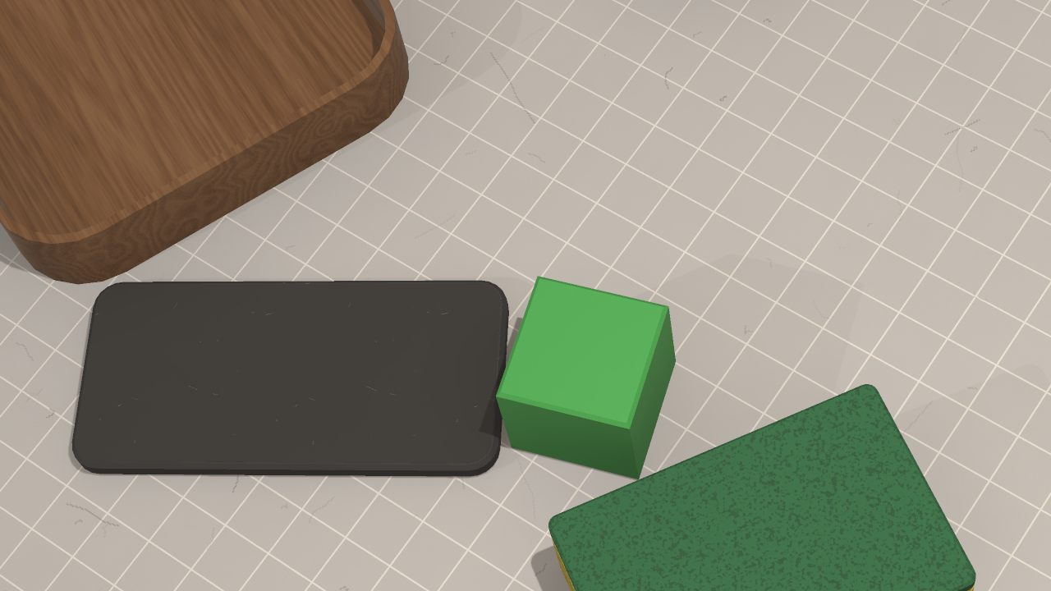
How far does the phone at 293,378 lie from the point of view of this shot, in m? 0.754 meters
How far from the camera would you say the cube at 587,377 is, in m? 0.701 meters
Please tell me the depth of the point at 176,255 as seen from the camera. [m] 0.790 meters
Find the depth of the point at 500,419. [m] 0.741 meters
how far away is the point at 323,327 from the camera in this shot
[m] 0.761 meters
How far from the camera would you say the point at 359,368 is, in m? 0.753 meters
